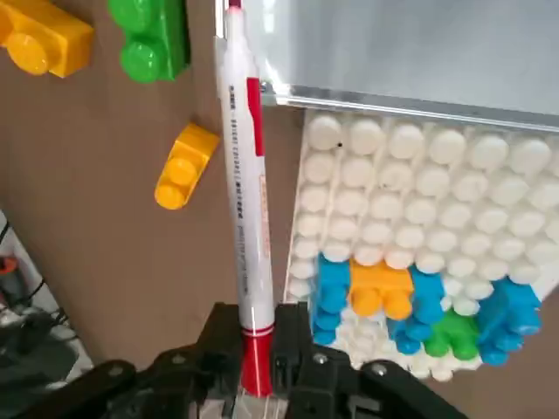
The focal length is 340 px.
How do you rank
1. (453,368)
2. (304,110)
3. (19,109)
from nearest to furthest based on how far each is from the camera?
(304,110)
(19,109)
(453,368)

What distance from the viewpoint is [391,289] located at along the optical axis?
33.3 cm

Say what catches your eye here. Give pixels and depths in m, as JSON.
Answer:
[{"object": "whiteboard", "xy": [410, 52], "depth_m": 0.226}, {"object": "pen", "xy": [242, 219], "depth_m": 0.110}, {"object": "white baseplate", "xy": [410, 175], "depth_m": 0.276}]

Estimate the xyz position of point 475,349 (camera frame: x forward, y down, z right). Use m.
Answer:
(0.363, 0.148, 0.210)

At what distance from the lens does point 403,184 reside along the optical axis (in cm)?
27.7

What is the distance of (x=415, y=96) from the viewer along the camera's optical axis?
24.3 cm

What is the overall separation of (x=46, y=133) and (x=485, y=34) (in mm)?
379

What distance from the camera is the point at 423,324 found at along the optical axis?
340 mm

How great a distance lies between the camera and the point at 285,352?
0.359 feet

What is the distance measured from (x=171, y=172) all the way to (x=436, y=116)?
0.681 feet

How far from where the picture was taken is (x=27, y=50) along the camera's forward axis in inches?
8.76

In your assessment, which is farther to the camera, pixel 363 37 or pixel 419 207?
pixel 419 207

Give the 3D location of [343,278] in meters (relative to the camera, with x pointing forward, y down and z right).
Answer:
(0.338, 0.065, 0.061)

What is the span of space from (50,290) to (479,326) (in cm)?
58.6

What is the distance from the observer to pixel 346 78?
0.240 metres

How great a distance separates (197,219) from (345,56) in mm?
234

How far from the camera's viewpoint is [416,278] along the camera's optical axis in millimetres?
343

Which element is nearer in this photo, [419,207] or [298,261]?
[419,207]
